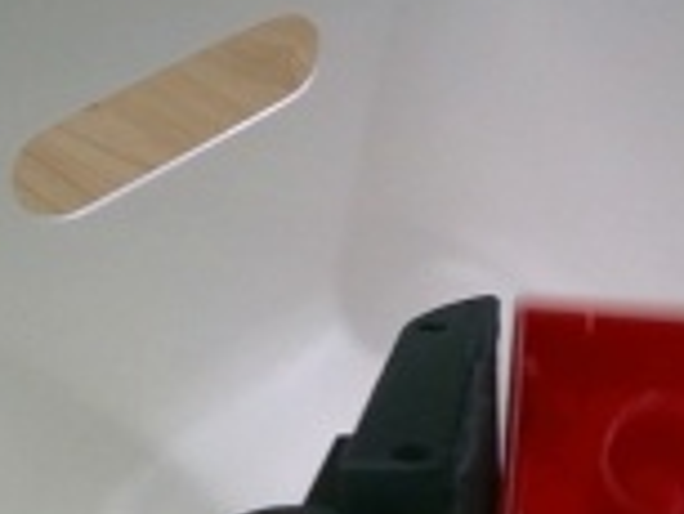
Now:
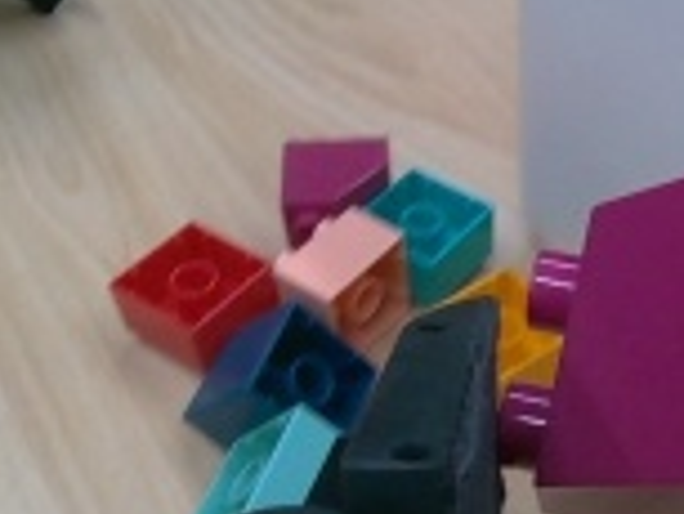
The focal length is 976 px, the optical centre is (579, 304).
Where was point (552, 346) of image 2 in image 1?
out of view
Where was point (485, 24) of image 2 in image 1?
hidden
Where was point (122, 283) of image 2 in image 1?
out of view
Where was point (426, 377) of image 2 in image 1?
on the gripper
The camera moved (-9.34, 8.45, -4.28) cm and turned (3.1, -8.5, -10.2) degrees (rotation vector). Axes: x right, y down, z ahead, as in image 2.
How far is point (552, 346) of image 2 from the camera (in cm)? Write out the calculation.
Same point in image 1: out of view, so can't triangulate
Estimated depth ~ 25.9 cm
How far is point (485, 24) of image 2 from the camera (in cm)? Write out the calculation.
Same point in image 1: hidden, so can't triangulate
Estimated depth ~ 40.4 cm
